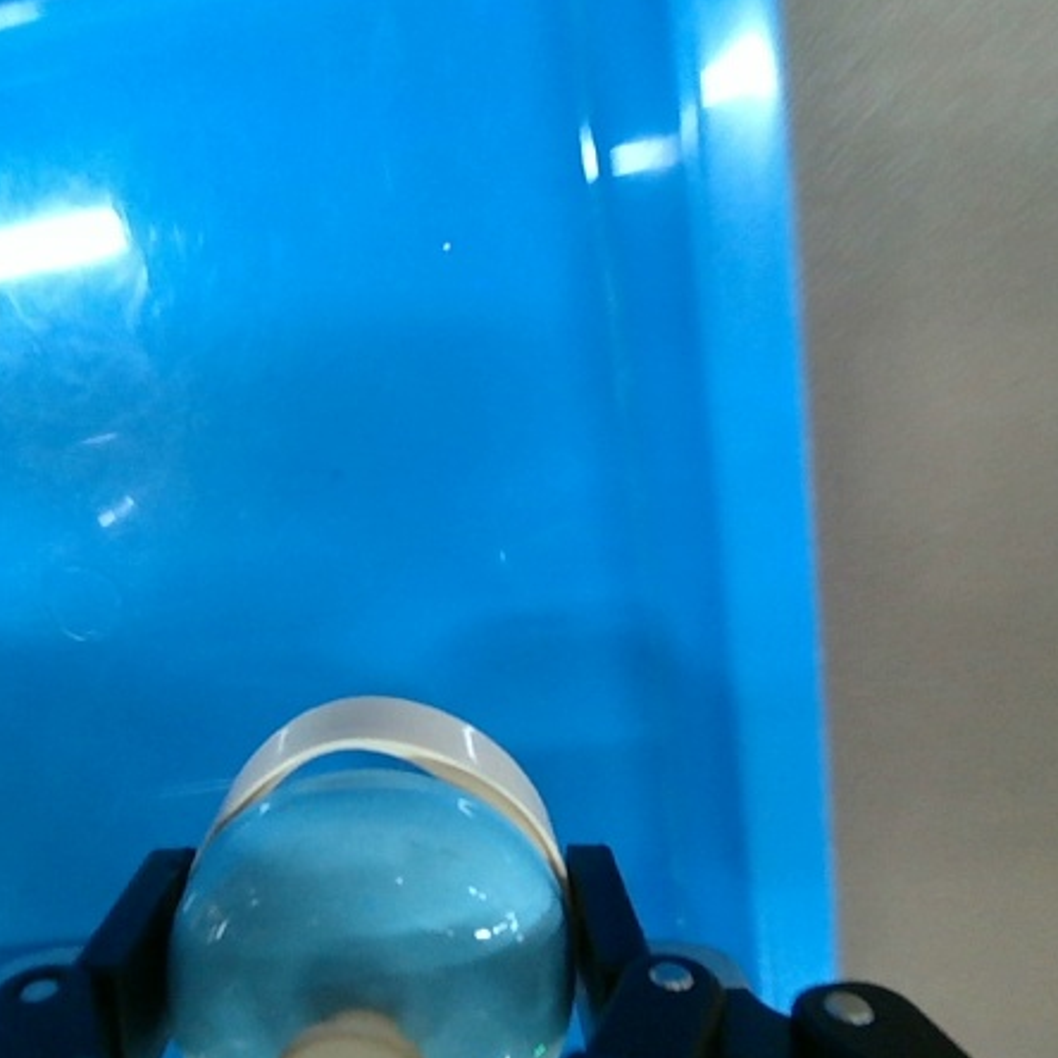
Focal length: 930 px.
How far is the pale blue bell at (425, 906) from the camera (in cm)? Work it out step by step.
Real span ≈ 5.6 cm
Edge pixels: (177, 906), (570, 906)
Span in pixels = 570 - 177 = 393 px
Depth = focal length · real span / span in pixels = 930 · 5.6 / 393 = 13.3 cm
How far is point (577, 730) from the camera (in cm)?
18.8
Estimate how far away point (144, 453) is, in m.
0.18
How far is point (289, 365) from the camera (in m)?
0.17
